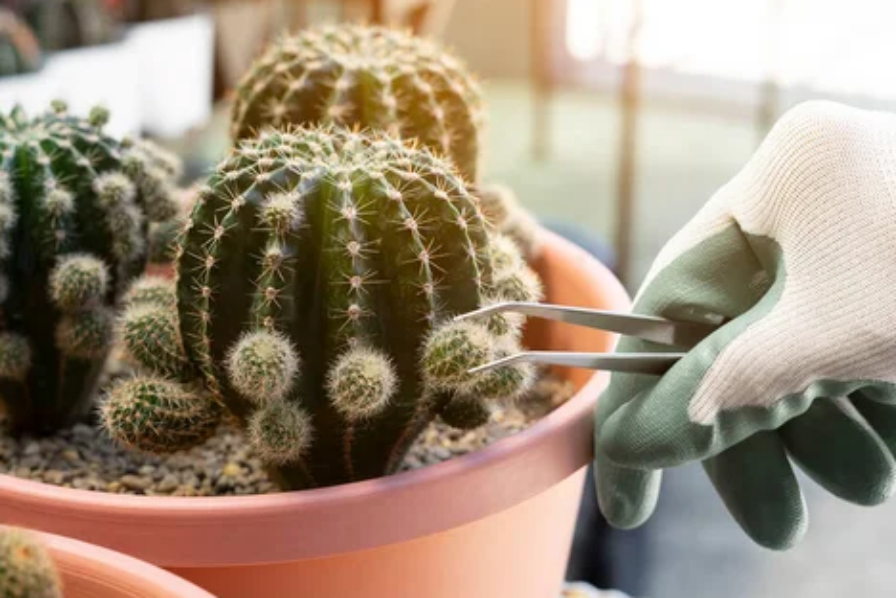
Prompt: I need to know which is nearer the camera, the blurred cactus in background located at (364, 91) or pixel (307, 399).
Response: Pixel (307, 399)

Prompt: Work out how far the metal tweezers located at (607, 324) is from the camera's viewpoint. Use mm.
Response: 686 mm

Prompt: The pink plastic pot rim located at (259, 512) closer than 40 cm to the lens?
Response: No

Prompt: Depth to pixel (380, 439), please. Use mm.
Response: 693 mm

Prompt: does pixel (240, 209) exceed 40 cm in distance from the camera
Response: Yes

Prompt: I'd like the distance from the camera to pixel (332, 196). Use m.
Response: 0.669 m

